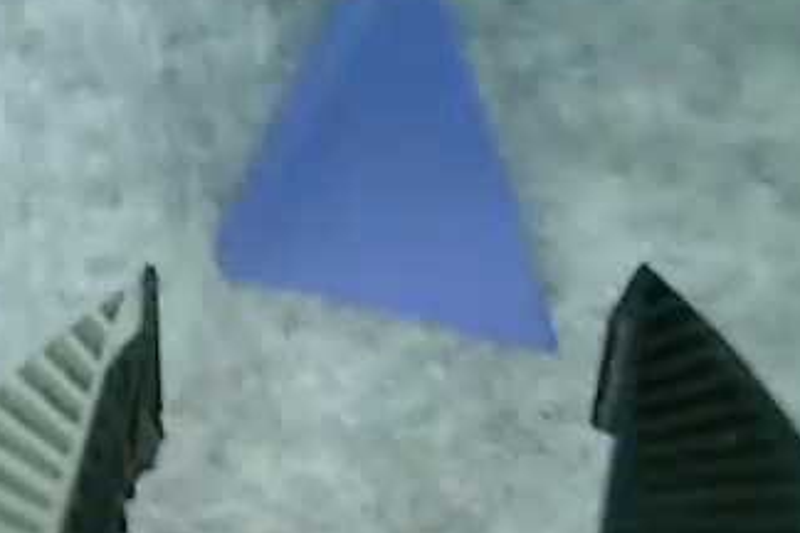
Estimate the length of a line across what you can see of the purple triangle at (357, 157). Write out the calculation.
True size: about 3.1 cm
Opposite edges: (233, 198), (486, 116)
Apparent size = sqrt((486 - 233)^2 + (198 - 116)^2) = 266 px
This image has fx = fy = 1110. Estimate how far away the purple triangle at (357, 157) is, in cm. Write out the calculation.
Depth = focal length * true size / apparent size = 1110 * 3.1 / 266 = 12.9 cm
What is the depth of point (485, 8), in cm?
12.2
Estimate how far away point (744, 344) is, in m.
0.158
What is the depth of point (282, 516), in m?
0.172
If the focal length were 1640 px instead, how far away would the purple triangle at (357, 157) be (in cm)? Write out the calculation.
Depth = focal length * true size / apparent size = 1640 * 3.1 / 266 = 19.1 cm
